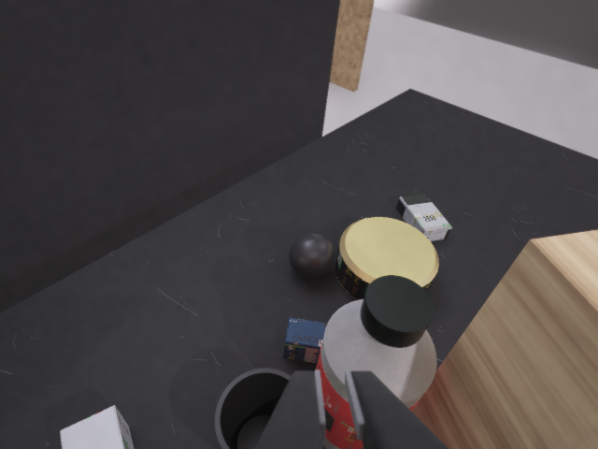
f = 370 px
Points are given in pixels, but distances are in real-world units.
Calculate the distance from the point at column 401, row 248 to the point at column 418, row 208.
86 millimeters
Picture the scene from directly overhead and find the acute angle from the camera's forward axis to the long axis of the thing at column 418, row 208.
20°
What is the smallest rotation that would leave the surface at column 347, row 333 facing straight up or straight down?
58°
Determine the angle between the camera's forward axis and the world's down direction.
47°
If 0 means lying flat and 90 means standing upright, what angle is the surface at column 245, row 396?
81°
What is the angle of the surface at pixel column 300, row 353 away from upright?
0°
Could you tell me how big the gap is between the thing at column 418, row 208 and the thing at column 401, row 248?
20 millimeters
